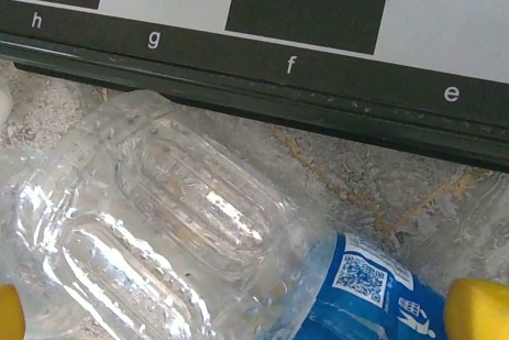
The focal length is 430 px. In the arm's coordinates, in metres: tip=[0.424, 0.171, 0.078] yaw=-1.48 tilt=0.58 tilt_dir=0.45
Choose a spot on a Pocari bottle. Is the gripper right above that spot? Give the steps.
Pocari bottle: at (192, 269)
Going straight down, the gripper lands at: (234, 302)
Error right in the image ≈ -0.009 m
Error up in the image ≈ 0.007 m
Image right, in the arm's axes = (cos(yaw), sin(yaw)) = (cos(-1.48), sin(-1.48)) = (0.091, -0.996)
Image up, in the arm's axes = (-sin(yaw), cos(yaw)) = (0.996, 0.091)
Move = error right × image right + error up × image up = -0.009 × (0.091, -0.996) + 0.007 × (0.996, 0.091) = (0.006, 0.010) m
Target = tip + move = (0.424, 0.171) + (0.006, 0.010) = (0.430, 0.181) m
Distance to move = √(0.006² + 0.010²) = 0.012 m
Lined up (within 0.02 m)? 0.012 < 0.02, so yes
